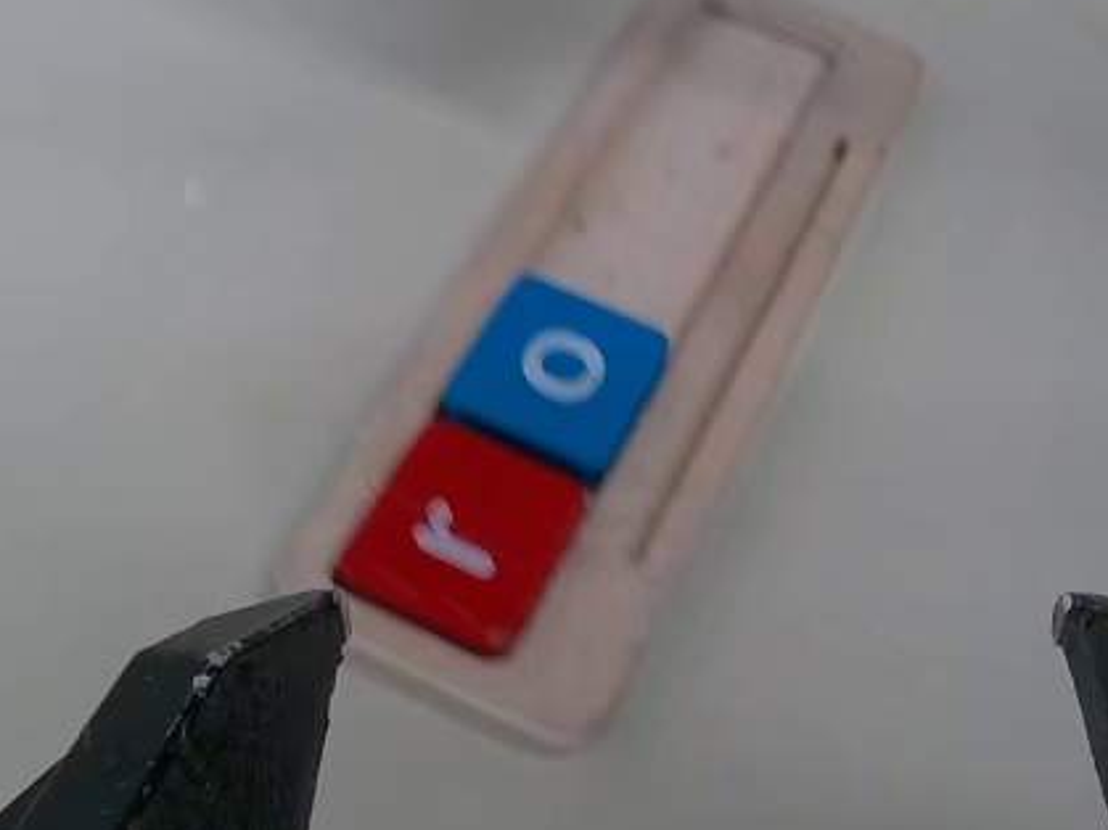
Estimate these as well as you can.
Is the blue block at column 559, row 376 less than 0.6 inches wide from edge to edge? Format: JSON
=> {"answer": false}
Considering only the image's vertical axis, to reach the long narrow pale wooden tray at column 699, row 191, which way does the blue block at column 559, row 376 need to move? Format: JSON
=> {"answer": "up"}
